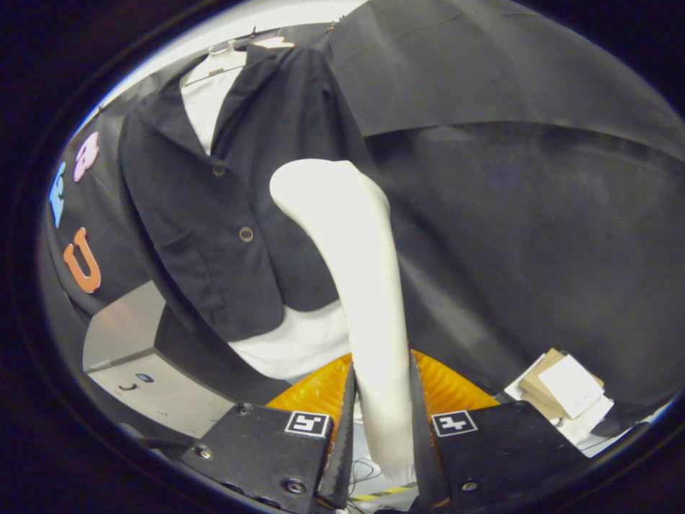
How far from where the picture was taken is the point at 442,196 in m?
0.554

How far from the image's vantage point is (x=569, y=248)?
29.4 cm

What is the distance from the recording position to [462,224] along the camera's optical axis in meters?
0.546

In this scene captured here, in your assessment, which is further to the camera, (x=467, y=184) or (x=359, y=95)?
(x=359, y=95)

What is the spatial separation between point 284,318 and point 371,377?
0.351 metres

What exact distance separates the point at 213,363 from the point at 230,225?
0.363m

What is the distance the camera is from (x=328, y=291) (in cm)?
42.7

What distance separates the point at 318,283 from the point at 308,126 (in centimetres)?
31.4

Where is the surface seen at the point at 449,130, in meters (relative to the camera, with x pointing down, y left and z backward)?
(-0.332, -0.223, -0.407)

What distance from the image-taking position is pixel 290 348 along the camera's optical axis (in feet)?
1.465

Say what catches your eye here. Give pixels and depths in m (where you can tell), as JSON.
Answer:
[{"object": "white garment steamer", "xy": [359, 272]}, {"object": "dark button-up jacket", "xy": [236, 214], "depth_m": 0.336}, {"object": "grey metal box", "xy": [142, 366]}, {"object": "white shirt", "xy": [207, 91]}]

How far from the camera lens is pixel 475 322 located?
72.4cm

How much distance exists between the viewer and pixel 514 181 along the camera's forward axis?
0.347 metres

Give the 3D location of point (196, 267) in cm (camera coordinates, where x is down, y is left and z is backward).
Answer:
(1.8, 25.1, -33.5)

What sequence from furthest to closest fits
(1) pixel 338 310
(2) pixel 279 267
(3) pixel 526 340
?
(3) pixel 526 340 → (1) pixel 338 310 → (2) pixel 279 267

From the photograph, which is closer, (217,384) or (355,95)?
(217,384)

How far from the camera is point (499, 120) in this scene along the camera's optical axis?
0.287m

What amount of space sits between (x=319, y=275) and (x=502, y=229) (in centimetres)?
41.8
